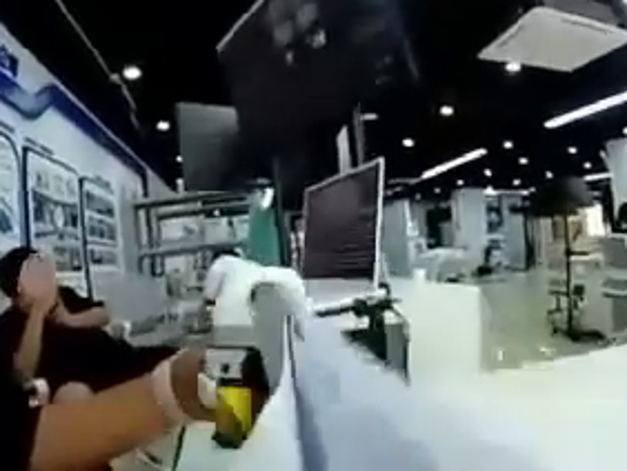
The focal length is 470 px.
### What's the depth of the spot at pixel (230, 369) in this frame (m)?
That's 0.33 meters.

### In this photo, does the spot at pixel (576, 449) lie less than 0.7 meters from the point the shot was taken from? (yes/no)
yes

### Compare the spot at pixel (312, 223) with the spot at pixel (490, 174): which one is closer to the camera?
The spot at pixel (312, 223) is closer.

